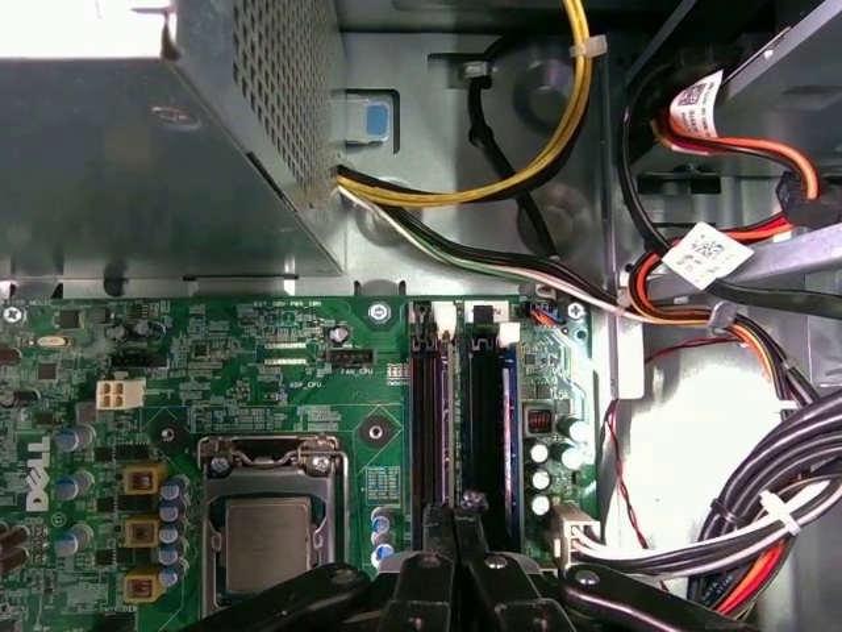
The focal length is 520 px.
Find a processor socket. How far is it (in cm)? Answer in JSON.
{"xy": [263, 532], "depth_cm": 18.1}
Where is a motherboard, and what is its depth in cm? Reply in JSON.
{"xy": [329, 394], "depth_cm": 19.0}
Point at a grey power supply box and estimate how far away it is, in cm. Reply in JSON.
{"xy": [130, 145], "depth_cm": 7.3}
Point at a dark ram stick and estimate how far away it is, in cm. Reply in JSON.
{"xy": [426, 421], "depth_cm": 18.6}
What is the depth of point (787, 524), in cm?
13.6
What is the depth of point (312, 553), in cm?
18.1
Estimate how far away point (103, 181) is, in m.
0.09
